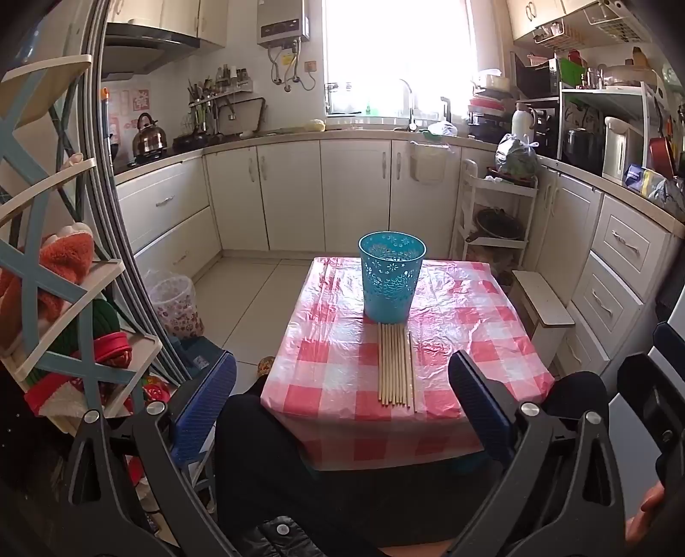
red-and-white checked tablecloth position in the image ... (471, 326)
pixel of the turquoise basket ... (391, 283)
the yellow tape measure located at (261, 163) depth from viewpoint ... can't see any yellow tape measure
